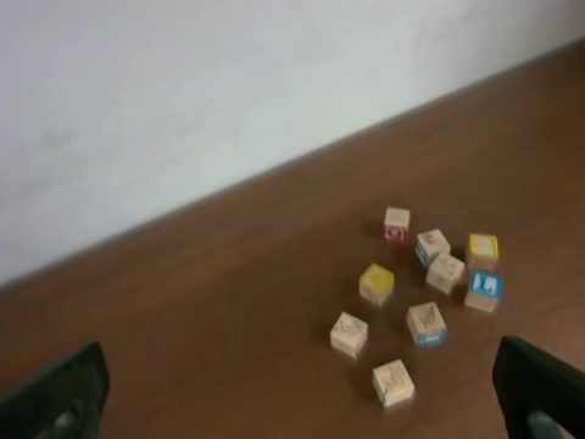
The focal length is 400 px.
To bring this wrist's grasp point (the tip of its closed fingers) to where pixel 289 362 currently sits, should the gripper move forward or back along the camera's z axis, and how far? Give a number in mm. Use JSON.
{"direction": "forward", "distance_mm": 339}

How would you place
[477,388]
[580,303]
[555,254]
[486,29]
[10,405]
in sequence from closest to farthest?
[10,405], [477,388], [580,303], [555,254], [486,29]

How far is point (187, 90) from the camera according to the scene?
51.8 centimetres

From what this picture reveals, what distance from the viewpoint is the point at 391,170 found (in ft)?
2.045

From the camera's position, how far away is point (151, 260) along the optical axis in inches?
22.13

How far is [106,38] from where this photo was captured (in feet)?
1.447

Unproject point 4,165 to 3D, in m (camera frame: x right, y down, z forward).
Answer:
(-0.343, -0.065, 0.476)

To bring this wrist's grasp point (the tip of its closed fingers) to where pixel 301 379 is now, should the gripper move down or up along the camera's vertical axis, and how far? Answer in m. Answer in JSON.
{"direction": "down", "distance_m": 0.137}

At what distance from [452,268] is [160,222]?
16.59 inches

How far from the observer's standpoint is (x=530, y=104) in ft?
2.287

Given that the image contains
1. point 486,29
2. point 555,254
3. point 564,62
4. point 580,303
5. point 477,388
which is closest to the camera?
point 477,388

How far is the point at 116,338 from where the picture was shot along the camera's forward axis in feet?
1.590

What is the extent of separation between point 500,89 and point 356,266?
1.626 ft

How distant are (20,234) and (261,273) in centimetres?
33.0

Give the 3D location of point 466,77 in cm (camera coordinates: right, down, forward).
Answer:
(33.0, -26.9, 73.8)

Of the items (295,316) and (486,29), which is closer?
(295,316)

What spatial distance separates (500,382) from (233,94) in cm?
52.2

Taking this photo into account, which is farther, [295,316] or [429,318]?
[295,316]

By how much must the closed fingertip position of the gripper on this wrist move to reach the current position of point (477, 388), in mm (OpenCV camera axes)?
(184, 136, 294)

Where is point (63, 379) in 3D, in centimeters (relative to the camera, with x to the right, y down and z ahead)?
(-4.5, 3.1, 7.8)

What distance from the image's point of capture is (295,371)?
0.427 m

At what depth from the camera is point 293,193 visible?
0.617 meters

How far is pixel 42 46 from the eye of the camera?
0.420 m

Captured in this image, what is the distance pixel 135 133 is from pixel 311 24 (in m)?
0.276

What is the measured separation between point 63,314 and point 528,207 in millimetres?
640

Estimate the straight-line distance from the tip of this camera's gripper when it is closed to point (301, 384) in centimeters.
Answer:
35.0

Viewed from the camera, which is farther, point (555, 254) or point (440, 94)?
point (440, 94)
